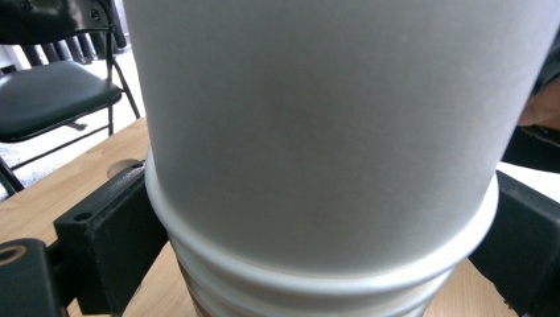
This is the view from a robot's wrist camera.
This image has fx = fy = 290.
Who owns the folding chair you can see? Can't tell from the photo
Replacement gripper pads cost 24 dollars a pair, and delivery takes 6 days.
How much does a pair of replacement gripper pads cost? A pair of replacement gripper pads costs 24 dollars.
camera to the top cup near x=330, y=118 longer than camera to the spot at pixel x=138, y=153? Yes or no? No
Of the spot at pixel x=486, y=303 and the spot at pixel x=188, y=233, which one is farther from the camera? The spot at pixel x=486, y=303
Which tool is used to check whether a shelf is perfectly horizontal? A spirit level
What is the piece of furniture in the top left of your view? A black folding chair
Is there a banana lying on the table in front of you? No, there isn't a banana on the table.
